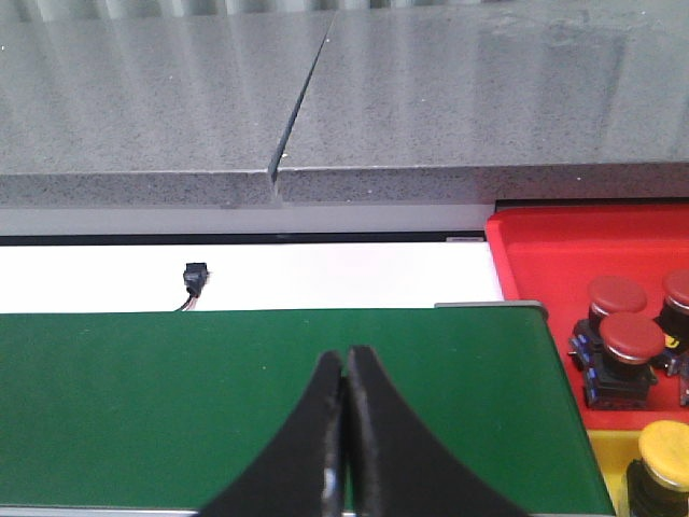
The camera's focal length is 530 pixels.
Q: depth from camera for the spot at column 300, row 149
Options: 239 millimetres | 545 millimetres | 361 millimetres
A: 545 millimetres
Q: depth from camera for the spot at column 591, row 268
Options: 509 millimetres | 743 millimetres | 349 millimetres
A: 509 millimetres
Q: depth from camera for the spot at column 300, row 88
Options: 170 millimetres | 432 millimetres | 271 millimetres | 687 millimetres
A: 687 millimetres
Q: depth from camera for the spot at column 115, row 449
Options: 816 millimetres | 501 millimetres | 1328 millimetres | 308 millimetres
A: 308 millimetres
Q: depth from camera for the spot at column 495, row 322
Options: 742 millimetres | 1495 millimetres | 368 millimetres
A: 368 millimetres
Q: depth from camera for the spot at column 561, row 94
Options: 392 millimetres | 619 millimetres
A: 619 millimetres
